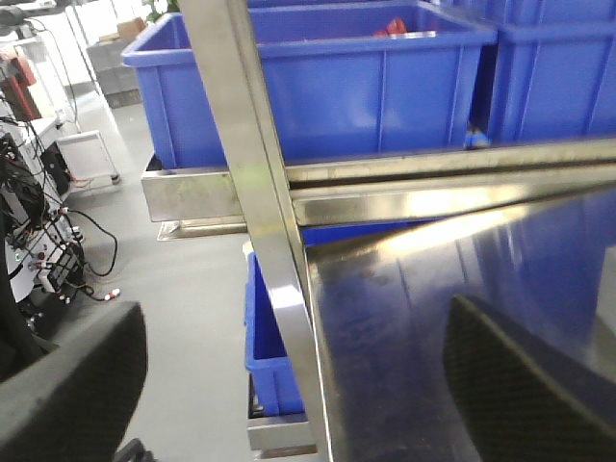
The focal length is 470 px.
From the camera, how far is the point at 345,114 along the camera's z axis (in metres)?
0.648

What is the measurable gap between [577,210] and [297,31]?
596mm

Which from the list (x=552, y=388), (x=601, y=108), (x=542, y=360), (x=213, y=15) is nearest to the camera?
(x=552, y=388)

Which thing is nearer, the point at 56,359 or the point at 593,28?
the point at 56,359

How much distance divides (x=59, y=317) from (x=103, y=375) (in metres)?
2.036

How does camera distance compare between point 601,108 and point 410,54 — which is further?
point 601,108

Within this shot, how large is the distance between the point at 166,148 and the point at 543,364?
622mm

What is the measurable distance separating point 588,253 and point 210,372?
1231mm

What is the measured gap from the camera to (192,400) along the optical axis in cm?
142.1

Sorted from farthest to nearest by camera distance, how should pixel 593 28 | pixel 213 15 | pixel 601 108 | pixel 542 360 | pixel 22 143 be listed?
pixel 22 143 > pixel 601 108 > pixel 593 28 > pixel 213 15 > pixel 542 360

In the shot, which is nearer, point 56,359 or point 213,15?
point 56,359

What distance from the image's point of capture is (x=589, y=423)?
71mm

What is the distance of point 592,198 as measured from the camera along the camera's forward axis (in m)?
0.612

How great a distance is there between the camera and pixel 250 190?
594mm

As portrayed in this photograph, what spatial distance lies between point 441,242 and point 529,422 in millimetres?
532

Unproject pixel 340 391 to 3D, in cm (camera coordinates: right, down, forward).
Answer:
(3.6, 15.9, 42.1)

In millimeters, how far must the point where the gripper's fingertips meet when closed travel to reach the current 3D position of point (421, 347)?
361

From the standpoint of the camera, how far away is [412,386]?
41.3 centimetres

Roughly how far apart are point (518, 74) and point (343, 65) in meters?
0.238

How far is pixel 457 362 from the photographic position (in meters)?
0.106

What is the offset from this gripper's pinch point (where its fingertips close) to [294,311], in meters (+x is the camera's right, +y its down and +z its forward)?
(-0.008, 0.117, 0.571)

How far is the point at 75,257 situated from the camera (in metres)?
1.927

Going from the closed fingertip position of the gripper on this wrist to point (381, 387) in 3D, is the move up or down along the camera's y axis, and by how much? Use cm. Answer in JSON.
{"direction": "down", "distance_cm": 12.5}

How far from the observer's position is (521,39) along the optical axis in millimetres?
605

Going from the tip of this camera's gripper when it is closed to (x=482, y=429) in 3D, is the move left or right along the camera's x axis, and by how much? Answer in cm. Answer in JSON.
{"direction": "right", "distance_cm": 3.6}

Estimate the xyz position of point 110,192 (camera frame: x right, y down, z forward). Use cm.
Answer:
(-109.4, -10.8, 275.9)

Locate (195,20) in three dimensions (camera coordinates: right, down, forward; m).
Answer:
(-0.107, -0.196, 0.493)
